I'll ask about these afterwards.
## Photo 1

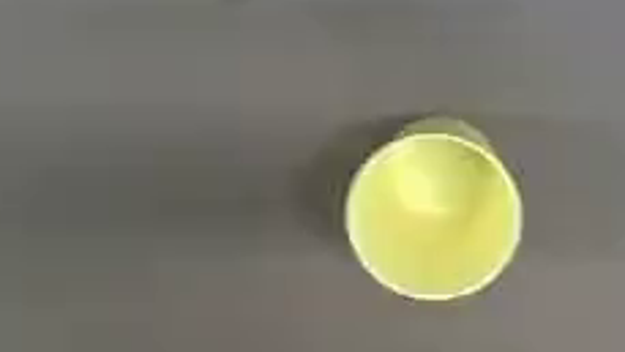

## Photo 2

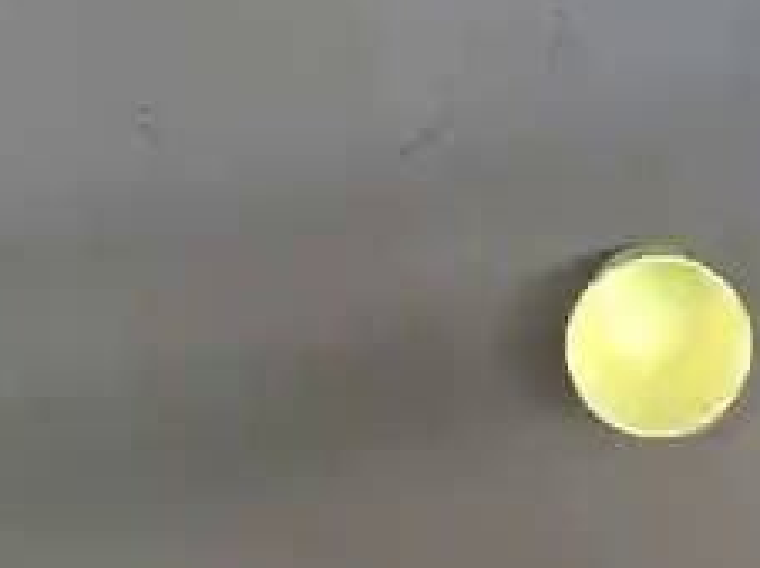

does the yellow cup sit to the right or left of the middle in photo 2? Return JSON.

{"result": "right"}

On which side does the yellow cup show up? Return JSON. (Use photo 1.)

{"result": "right"}

